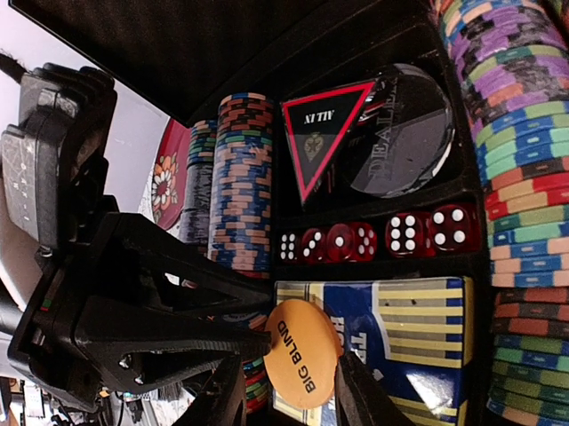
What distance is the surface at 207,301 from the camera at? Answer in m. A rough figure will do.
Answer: I'd estimate 0.15 metres.
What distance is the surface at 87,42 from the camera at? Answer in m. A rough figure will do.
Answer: I'd estimate 0.17 metres.
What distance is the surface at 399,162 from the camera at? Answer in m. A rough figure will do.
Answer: I'd estimate 0.11 metres.
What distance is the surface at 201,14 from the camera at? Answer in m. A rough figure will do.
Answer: I'd estimate 0.15 metres.
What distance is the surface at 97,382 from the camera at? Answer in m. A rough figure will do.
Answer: I'd estimate 0.11 metres.
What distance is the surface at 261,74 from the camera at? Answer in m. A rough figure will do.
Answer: I'd estimate 0.16 metres.
